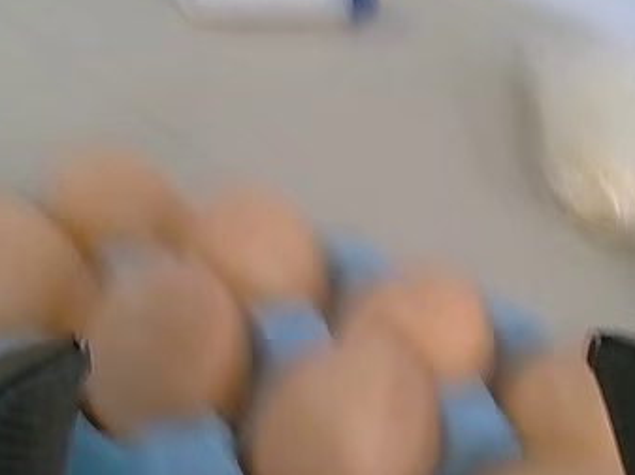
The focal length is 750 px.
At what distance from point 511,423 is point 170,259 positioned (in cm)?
10.2

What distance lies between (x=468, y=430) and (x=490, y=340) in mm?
32

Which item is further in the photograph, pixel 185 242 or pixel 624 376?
pixel 185 242

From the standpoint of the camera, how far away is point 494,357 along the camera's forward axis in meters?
0.204

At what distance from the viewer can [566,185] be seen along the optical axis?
1.160 feet

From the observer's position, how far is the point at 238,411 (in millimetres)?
180

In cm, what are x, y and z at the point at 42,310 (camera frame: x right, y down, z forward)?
(-7.2, 1.9, 19.1)

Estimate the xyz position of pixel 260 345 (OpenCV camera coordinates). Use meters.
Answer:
(-0.015, 0.028, 0.193)

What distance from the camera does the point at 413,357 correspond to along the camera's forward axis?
0.613ft

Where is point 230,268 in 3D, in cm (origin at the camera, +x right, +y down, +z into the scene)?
(-2.4, 0.9, 20.8)

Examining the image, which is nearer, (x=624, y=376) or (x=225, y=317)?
(x=624, y=376)

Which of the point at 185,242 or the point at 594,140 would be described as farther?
the point at 594,140

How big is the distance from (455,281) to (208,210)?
0.077 metres

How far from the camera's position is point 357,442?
0.537 ft

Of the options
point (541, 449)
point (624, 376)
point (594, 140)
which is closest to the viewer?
point (624, 376)

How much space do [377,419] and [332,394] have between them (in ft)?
0.040

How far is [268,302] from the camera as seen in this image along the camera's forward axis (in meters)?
0.205

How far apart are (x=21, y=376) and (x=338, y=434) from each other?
0.325ft

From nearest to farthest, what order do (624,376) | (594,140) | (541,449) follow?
(624,376), (541,449), (594,140)

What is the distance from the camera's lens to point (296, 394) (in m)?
0.175

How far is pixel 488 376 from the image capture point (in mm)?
201

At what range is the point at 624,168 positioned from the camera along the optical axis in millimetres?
350

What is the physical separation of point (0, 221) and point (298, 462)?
0.351ft
